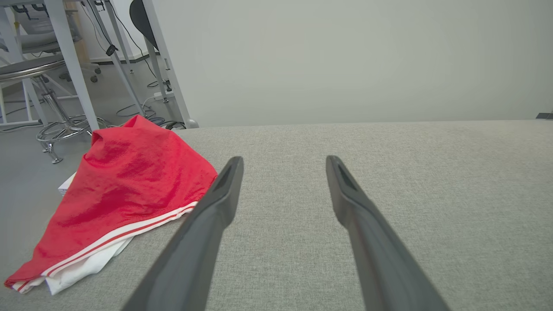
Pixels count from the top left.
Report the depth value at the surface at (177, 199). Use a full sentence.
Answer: Relative to the camera, the surface at (177, 199) sits at a depth of 280 mm.
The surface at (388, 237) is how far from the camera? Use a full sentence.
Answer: The camera sees the surface at (388, 237) at a depth of 64 mm.
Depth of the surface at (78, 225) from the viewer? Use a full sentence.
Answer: The photo places the surface at (78, 225) at a depth of 248 mm.
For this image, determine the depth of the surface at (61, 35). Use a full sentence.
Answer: The distance from the camera to the surface at (61, 35) comes out to 742 mm.
